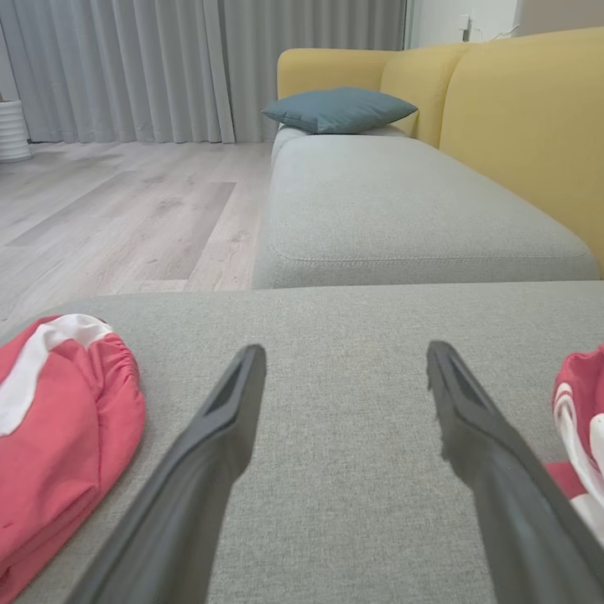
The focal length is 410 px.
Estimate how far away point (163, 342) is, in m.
0.343
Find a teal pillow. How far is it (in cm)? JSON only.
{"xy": [346, 110], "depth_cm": 156.4}
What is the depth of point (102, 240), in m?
1.514
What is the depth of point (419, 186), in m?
0.838
